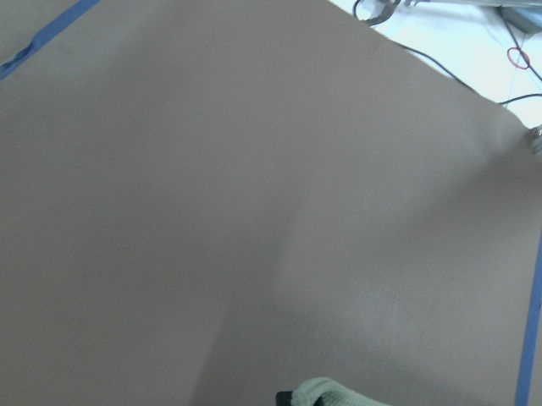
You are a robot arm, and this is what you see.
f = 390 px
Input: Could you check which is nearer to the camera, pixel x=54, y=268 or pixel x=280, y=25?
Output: Pixel x=54, y=268
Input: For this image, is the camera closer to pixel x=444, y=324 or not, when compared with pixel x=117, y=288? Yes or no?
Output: No
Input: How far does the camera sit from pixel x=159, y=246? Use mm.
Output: About 229 mm
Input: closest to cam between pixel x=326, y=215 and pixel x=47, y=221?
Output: Pixel x=47, y=221
